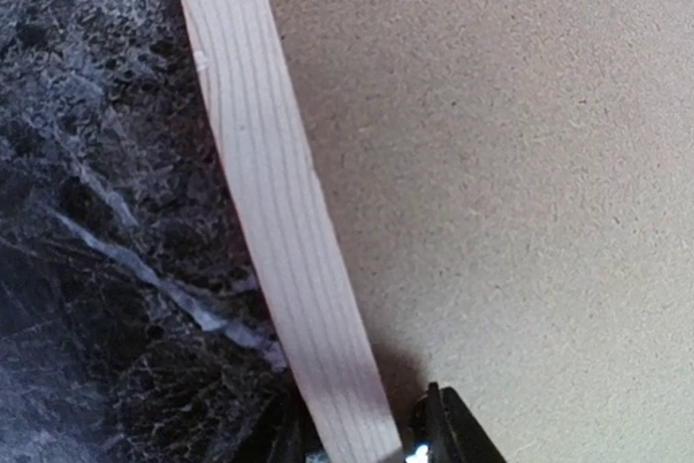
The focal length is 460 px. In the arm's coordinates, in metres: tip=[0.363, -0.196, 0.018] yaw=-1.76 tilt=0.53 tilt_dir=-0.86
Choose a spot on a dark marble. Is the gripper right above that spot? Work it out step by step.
Dark marble: pixel (106, 349)
Going straight down, the gripper lands at: (365, 410)
Offset right in the image: about -0.055 m
Offset up in the image: about 0.016 m
Image right, in the arm's axes = (cos(yaw), sin(yaw)) = (cos(-1.76), sin(-1.76)) = (-0.188, -0.982)
Image up, in the arm's axes = (-sin(yaw), cos(yaw)) = (0.982, -0.188)
Move = offset right * image right + offset up * image up = -0.055 * (-0.188, -0.982) + 0.016 * (0.982, -0.188) = (0.026, 0.051) m
Goal = tip + move = (0.363, -0.196) + (0.026, 0.051) = (0.389, -0.145) m
Length of the move = sqrt(0.026^2 + 0.051^2) = 0.057 m
Lined up (within 0.02 m)? 0.057 >= 0.02, so no
